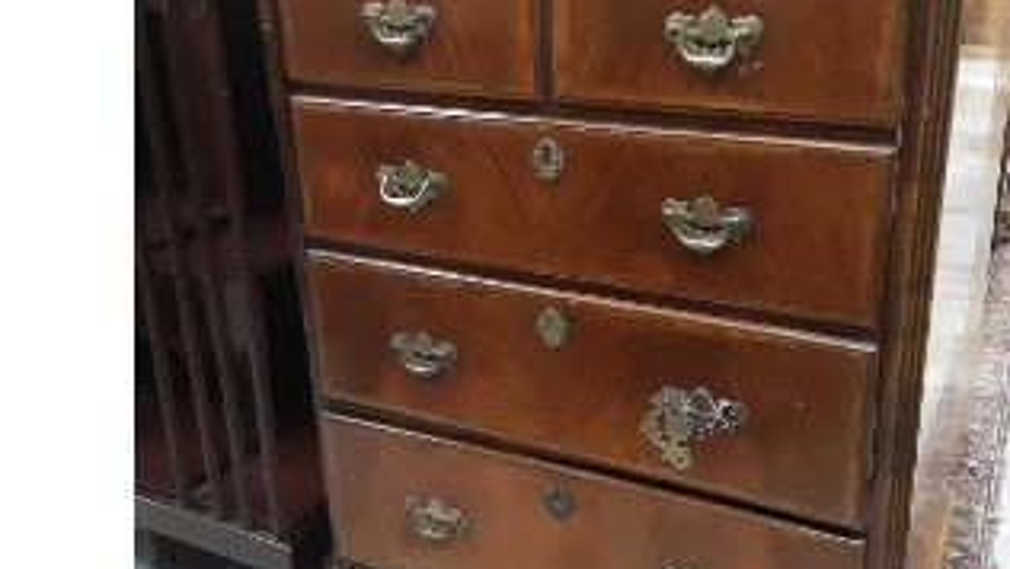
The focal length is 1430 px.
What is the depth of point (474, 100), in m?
1.47
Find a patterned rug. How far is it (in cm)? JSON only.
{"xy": [989, 449], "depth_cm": 227.5}
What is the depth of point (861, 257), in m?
1.33
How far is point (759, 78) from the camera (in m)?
1.31
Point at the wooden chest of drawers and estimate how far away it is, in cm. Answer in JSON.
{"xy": [647, 282], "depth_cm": 143.6}
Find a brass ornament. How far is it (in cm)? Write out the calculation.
Pixel: (688, 423)
Edges: (644, 436), (739, 404)
Apparent size = sqrt((739 - 644)**2 + (436 - 404)**2) = 100 px
Actual size ~ 10.4 cm
Distance = focal length * actual size / apparent size = 1430 * 10.4 / 100 = 148.7 cm
